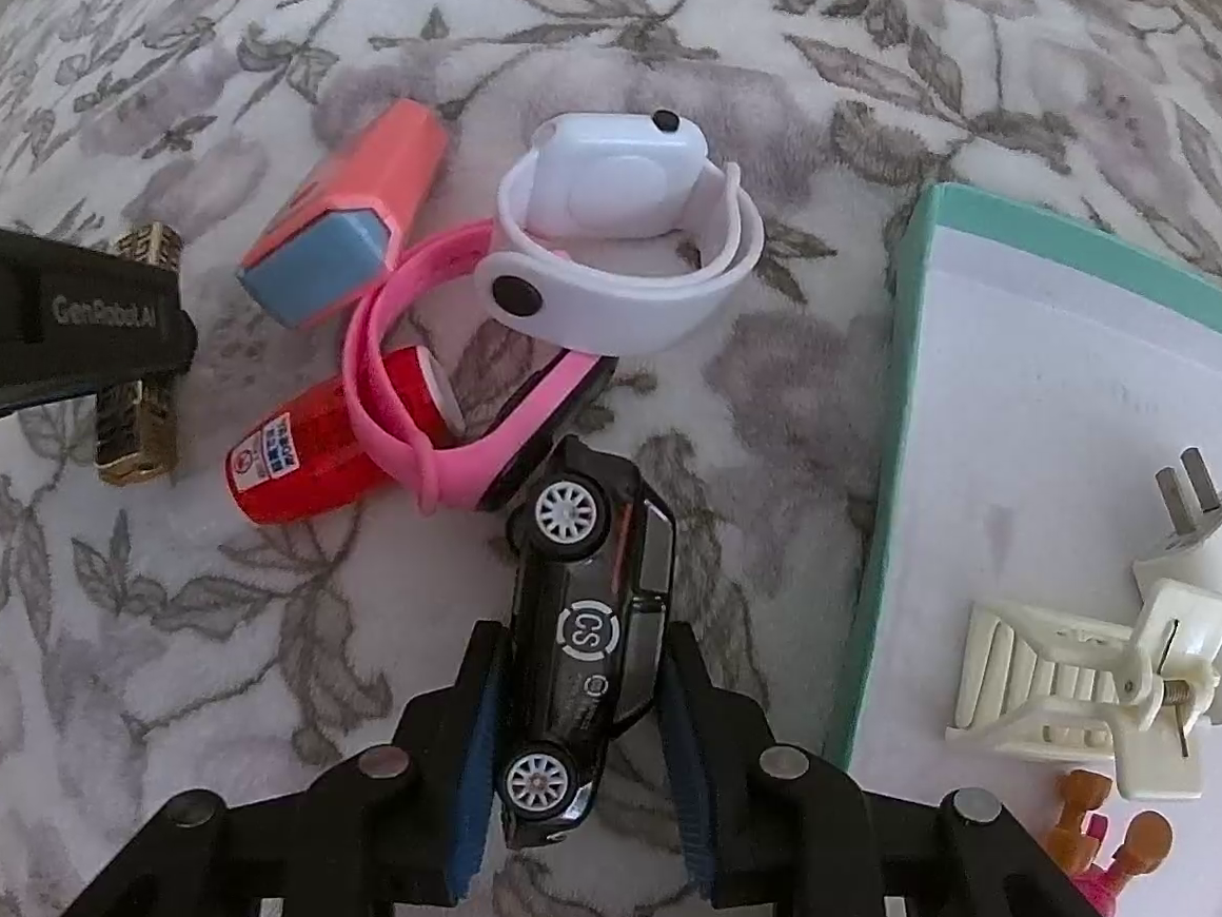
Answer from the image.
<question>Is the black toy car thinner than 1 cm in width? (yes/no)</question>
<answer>No</answer>
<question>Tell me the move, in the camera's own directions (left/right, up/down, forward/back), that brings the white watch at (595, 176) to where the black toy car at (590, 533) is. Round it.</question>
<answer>Left by 0 cm, down by 7 cm, back by 2 cm</answer>
